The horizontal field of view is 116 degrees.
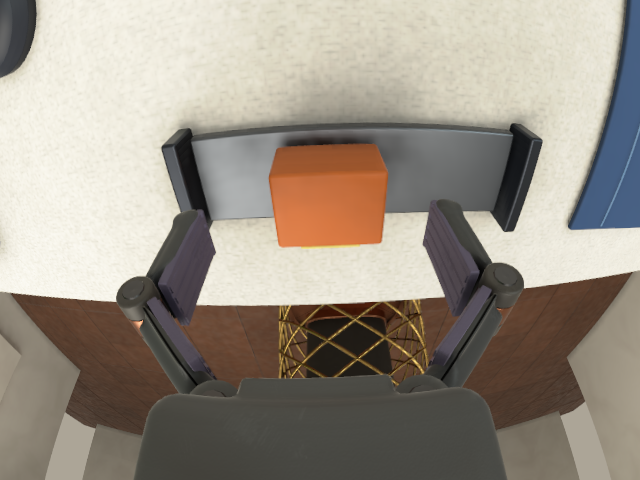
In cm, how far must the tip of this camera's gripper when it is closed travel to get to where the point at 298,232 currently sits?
2.8

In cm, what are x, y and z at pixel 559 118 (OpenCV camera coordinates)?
(16.4, -8.3, 16.2)

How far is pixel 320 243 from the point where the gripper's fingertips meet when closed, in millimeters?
32

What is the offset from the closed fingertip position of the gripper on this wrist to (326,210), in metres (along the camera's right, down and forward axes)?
(0.004, -0.008, 0.018)

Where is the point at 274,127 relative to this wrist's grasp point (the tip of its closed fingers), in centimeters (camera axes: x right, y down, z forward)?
(-2.5, -5.8, 3.6)

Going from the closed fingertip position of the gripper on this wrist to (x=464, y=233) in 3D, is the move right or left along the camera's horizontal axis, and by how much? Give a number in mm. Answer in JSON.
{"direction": "right", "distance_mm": 54}

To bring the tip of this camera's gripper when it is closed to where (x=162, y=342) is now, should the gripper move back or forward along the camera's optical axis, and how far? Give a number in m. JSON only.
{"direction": "back", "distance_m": 0.055}

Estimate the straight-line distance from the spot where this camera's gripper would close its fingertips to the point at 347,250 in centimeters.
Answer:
10.1

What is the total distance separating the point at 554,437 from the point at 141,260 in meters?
5.254

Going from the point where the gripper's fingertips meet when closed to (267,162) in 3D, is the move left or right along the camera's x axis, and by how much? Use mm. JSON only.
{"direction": "left", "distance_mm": 30}

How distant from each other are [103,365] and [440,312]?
2.433 m

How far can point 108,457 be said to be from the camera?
3.044 metres

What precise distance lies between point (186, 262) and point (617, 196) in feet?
1.065

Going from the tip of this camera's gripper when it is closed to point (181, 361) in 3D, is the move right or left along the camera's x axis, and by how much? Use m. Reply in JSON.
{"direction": "left", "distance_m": 0.035}

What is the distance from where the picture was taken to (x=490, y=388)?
220.5 centimetres

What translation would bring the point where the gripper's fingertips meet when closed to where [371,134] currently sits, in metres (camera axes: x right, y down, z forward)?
(0.030, -0.053, 0.033)

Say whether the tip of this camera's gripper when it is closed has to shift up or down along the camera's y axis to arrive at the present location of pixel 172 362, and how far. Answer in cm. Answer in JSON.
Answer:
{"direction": "down", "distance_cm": 4.1}

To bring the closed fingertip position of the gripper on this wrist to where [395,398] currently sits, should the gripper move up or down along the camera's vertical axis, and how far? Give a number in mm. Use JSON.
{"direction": "down", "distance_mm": 36}

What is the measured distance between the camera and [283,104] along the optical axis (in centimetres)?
16.5

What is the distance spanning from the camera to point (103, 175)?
0.616 feet
